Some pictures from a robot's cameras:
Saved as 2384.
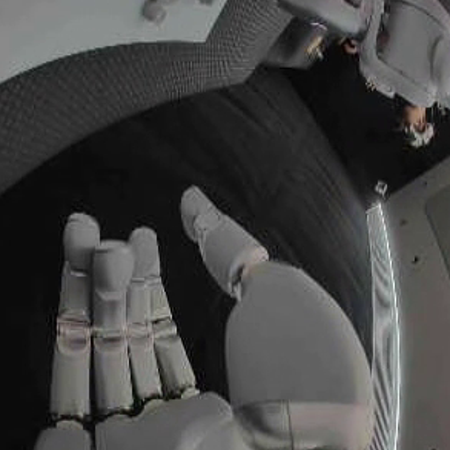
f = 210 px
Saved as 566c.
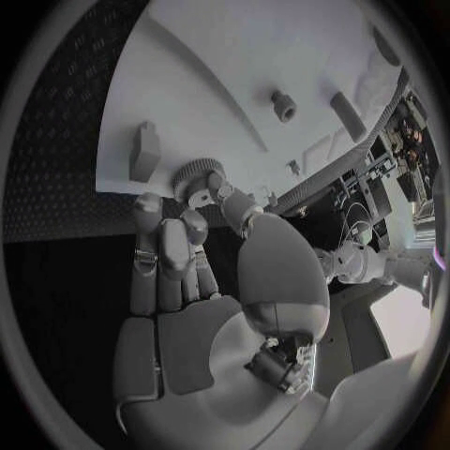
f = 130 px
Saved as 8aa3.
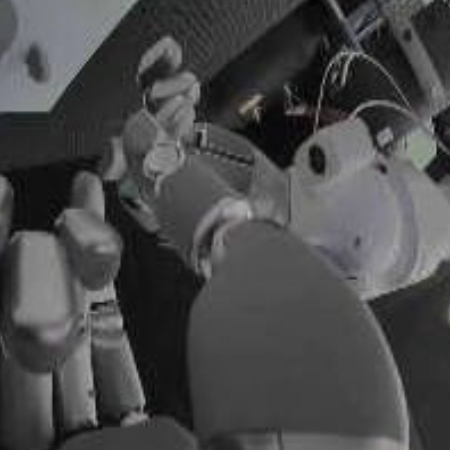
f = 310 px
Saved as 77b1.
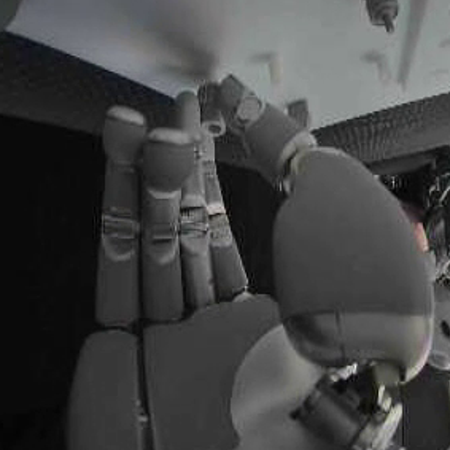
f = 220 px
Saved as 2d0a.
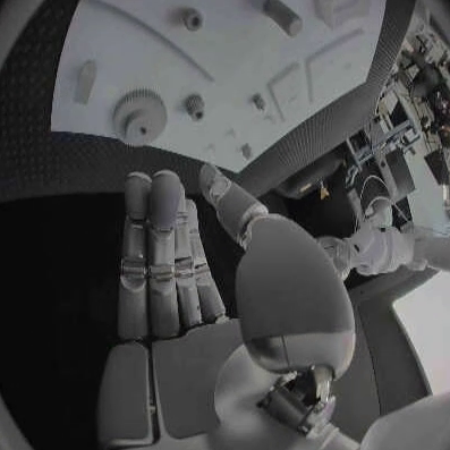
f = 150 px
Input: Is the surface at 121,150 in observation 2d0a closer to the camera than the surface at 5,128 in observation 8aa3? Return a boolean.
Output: True
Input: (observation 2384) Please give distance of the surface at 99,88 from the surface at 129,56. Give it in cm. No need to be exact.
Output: 5cm.
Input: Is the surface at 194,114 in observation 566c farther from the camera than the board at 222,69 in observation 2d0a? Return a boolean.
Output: False
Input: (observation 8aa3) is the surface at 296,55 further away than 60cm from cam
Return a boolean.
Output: True
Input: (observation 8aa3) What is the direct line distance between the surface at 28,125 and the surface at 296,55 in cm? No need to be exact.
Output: 130cm.
